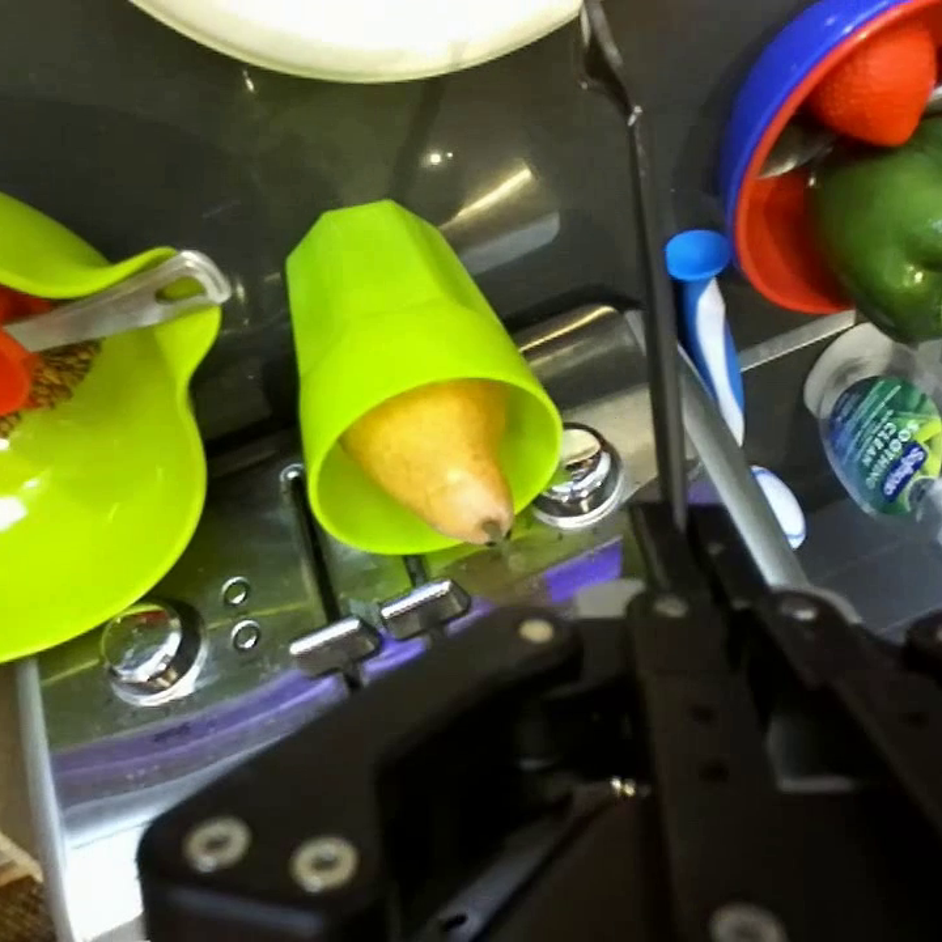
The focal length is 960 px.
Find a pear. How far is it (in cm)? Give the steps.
Pixel: (420, 442)
Edges: (421, 386), (431, 526)
Apparent size = √((431 − 421)² + (526 − 386)²) = 140 px
Real size ≈ 4.3 cm
Distance = focal length × real size ÷ apparent size = 960 × 4.3 ÷ 140 = 29.5 cm
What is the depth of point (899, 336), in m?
0.384
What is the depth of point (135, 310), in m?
0.270
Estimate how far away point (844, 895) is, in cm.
8.1
